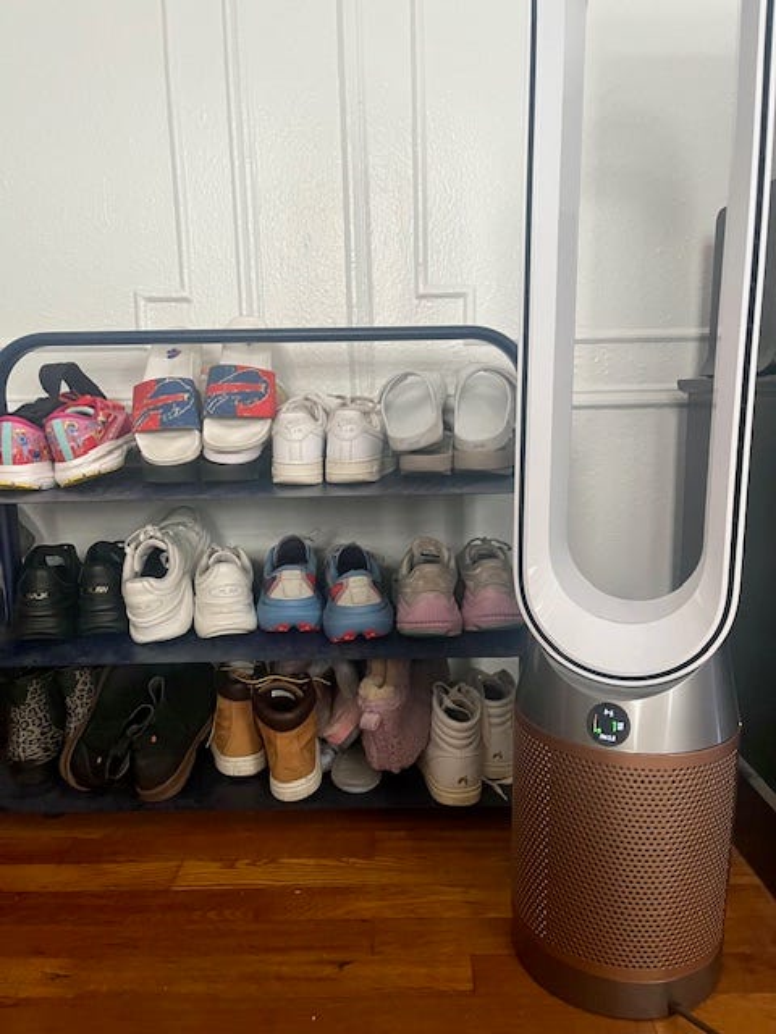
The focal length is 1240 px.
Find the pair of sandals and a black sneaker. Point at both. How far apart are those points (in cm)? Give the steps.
Pair of sandals: pixel (206, 416), depth: about 176.4 cm
Black sneaker: pixel (172, 729), depth: about 185.0 cm
Difference across the image: about 46.6 cm
Depth difference = 185.0 - 176.4 = 8.6 cm
Total distance = sqrt(difference across the image^2 + depth difference^2) = sqrt(46.6^2 + 8.6^2) = 47.4 cm
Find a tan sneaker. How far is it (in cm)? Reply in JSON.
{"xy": [288, 734], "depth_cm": 179.1}
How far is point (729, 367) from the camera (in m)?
1.301
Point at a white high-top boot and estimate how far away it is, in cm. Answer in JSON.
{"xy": [455, 745], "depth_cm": 179.6}
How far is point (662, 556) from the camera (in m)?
2.041
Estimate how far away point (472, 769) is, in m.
1.808
